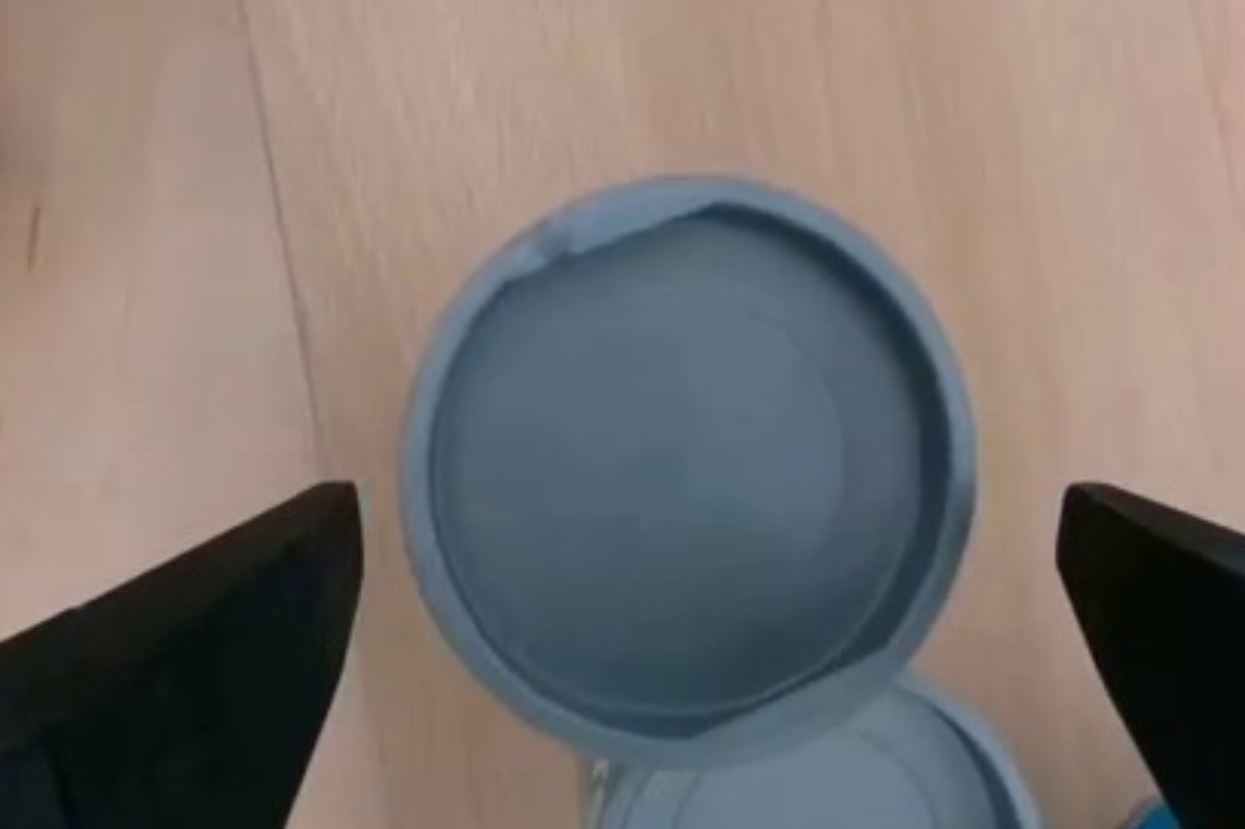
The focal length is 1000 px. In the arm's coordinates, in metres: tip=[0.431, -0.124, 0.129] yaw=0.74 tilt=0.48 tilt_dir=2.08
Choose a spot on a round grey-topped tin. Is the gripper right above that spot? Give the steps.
Round grey-topped tin: pixel (689, 432)
Spot straight below the gripper: (711, 513)
Gap right in the image ≈ -0.003 m
Gap up in the image ≈ 0.010 m
Image right, in the arm's axes = (cos(yaw), sin(yaw)) = (cos(0.74), sin(0.74)) = (0.738, 0.674)
Image up, in the arm's axes = (-sin(yaw), cos(yaw)) = (-0.674, 0.738)
Move = gap right · image right + gap up · image up = -0.003 · (0.738, 0.674) + 0.010 · (-0.674, 0.738) = (-0.009, 0.005) m
Goal = tip + move = (0.431, -0.124) + (-0.009, 0.005) = (0.422, -0.119) m
Distance to move = √((-0.009)² + 0.005²) = 0.010 m
Lined up (within 0.02 m)? 0.010 < 0.02, so yes
